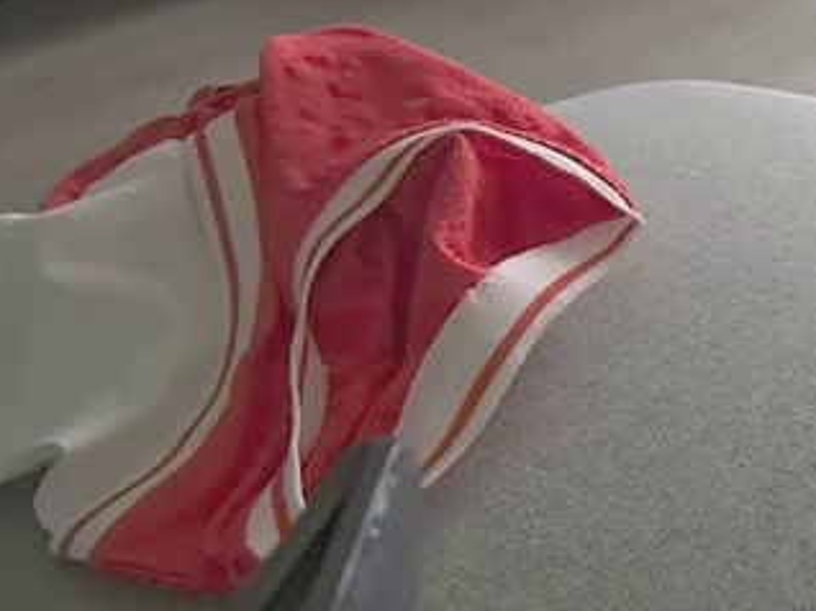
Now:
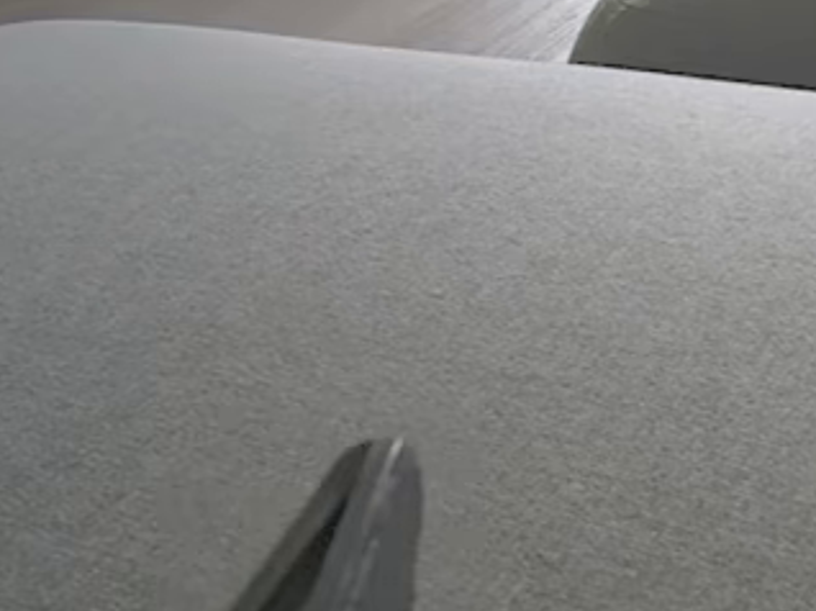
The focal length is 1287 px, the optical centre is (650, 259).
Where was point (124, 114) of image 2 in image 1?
out of view
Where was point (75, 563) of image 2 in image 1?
out of view
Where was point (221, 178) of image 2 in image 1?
out of view
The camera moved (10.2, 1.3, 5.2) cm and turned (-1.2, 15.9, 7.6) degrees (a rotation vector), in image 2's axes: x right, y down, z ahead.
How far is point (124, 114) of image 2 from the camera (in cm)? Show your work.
Same point in image 1: out of view, so can't triangulate
Depth ~ 39.8 cm
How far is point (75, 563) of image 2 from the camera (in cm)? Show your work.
Same point in image 1: out of view, so can't triangulate
Depth ~ 21.8 cm
